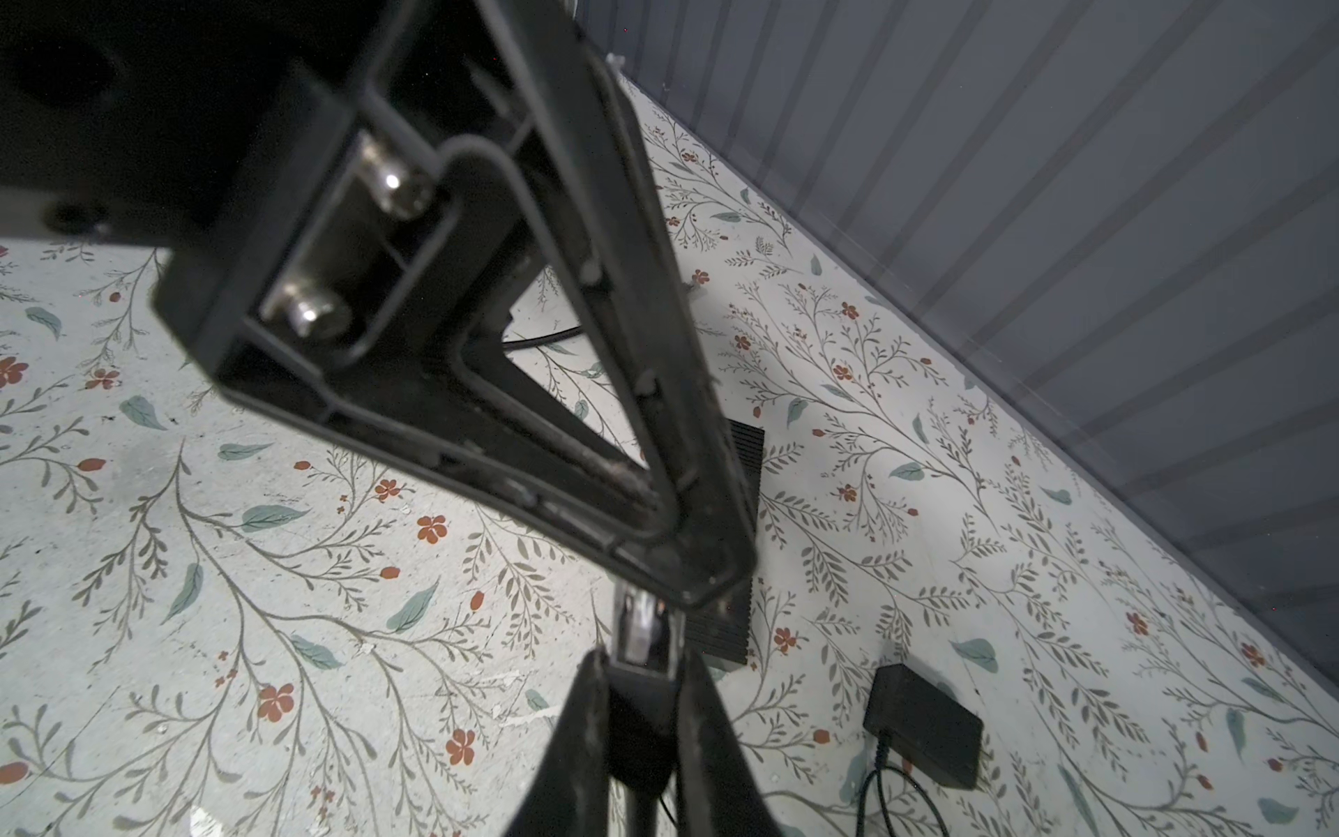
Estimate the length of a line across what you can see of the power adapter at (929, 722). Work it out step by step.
Actual size ≈ 3.9 cm
Opposite edges: (904, 757), (949, 696)
Size in pixels = √((949 − 904)² + (757 − 696)²) = 76 px
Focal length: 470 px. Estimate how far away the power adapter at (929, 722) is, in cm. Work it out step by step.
Depth = focal length × actual size / size in pixels = 470 × 3.9 / 76 = 24.1 cm
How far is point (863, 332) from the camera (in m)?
0.435
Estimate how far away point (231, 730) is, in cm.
21.2
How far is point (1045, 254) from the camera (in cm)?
38.5
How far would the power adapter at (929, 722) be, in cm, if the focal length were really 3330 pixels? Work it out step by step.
Depth = focal length × actual size / size in pixels = 3330 × 3.9 / 76 = 170.9 cm
